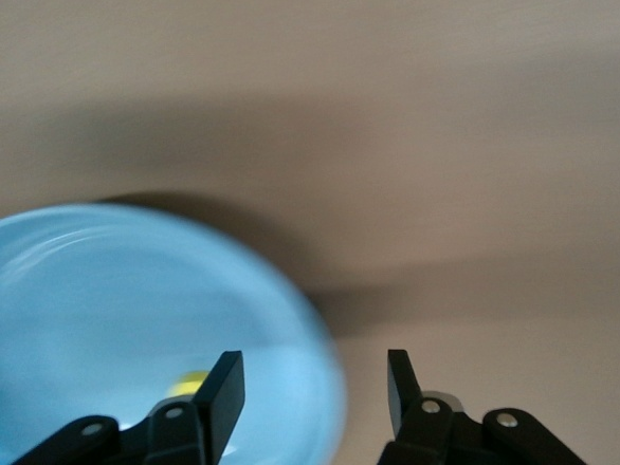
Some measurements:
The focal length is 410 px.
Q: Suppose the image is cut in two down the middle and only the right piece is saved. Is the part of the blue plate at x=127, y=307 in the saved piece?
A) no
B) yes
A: A
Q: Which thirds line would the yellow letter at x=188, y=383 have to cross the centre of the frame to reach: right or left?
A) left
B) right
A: B
